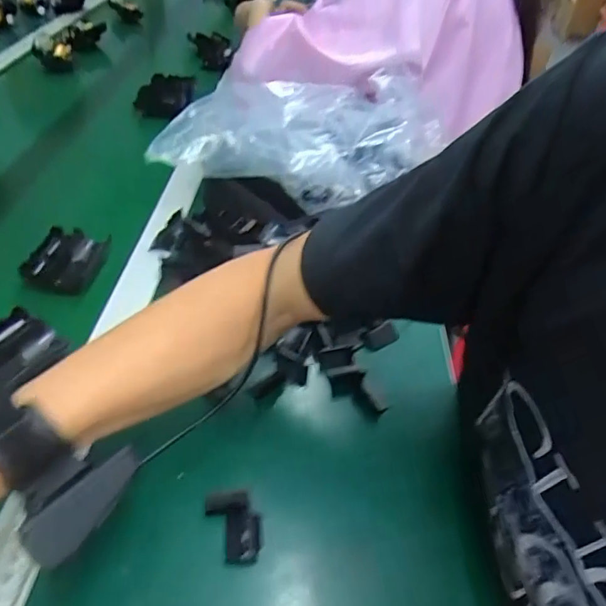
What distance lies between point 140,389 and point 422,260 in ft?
0.59

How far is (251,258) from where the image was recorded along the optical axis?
35.8cm

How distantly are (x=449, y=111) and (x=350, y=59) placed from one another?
0.17m

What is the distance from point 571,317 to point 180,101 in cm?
78.0

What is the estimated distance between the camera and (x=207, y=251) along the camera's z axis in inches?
20.75

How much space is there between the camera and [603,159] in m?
0.20

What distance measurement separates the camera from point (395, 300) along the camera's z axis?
28.8 centimetres

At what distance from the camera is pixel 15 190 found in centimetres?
127.7

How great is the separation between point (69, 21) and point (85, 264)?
77.3 cm

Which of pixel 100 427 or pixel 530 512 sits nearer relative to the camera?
pixel 530 512

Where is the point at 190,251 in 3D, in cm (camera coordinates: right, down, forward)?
(-11.9, -5.4, 51.7)

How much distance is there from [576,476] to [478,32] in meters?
0.69

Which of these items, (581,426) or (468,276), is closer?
(581,426)

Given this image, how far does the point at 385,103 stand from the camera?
57.2 cm

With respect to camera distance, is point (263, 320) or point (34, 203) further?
point (34, 203)

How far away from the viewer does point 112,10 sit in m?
1.23

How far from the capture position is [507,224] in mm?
234

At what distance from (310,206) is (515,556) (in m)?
0.40

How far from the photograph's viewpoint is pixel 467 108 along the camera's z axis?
29.48 inches

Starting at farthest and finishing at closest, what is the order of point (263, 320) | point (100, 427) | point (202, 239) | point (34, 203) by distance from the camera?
1. point (34, 203)
2. point (202, 239)
3. point (263, 320)
4. point (100, 427)

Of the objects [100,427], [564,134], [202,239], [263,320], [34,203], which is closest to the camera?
[564,134]

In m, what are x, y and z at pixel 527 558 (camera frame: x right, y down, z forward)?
(0.116, 0.132, 0.253)

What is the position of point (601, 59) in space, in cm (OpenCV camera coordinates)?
(12.6, -10.3, 20.6)
